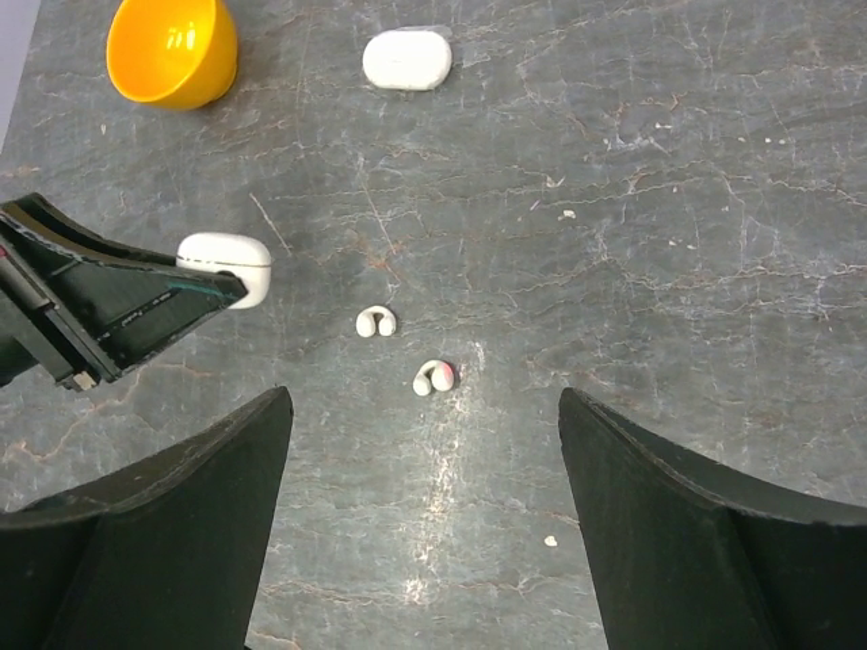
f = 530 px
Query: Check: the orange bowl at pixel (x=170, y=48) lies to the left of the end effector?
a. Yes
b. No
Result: a
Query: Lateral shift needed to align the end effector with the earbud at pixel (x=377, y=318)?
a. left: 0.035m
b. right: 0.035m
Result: a
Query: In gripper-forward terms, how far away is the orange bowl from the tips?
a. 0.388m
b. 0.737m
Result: a
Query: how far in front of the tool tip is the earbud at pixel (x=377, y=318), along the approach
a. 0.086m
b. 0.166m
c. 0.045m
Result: b
